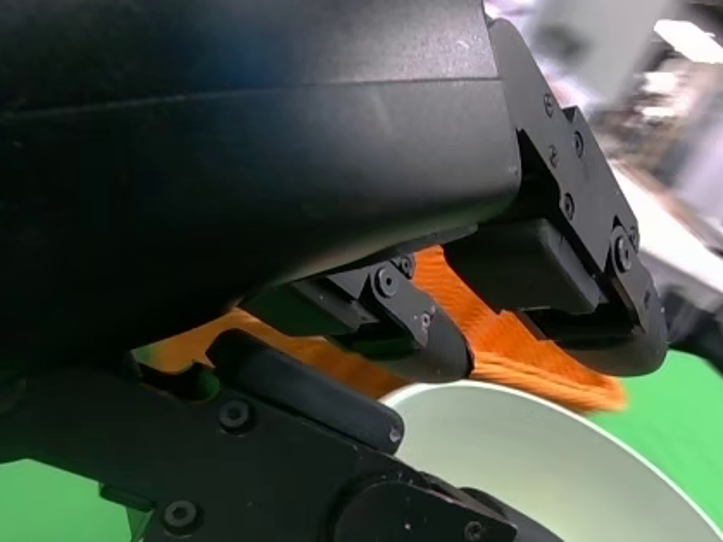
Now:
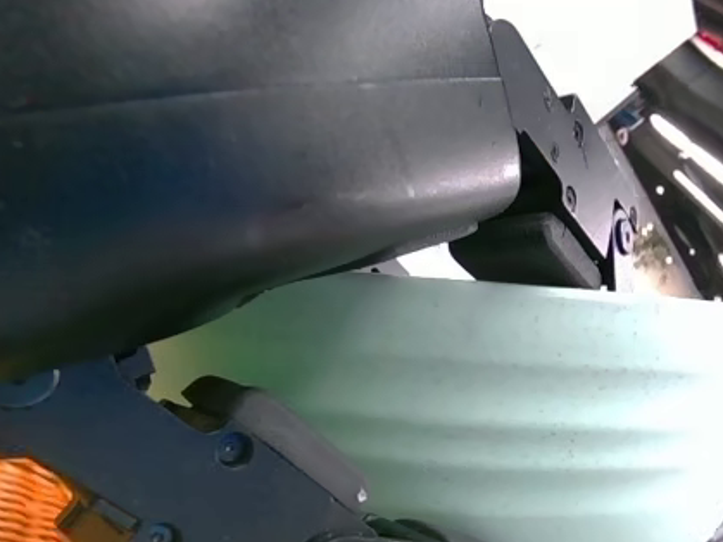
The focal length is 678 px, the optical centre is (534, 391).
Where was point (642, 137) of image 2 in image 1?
out of view
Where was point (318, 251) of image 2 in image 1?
on the gripper
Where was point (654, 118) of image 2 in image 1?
out of view
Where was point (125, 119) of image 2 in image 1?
on the gripper
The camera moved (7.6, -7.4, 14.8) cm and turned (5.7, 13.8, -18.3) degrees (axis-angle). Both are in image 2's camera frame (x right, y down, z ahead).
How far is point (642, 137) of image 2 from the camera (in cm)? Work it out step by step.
Same point in image 1: out of view, so can't triangulate
Depth ≈ 569.4 cm
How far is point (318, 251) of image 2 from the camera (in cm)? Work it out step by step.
Same point in image 1: it moves with the camera, so can't triangulate
Depth ≈ 8.0 cm
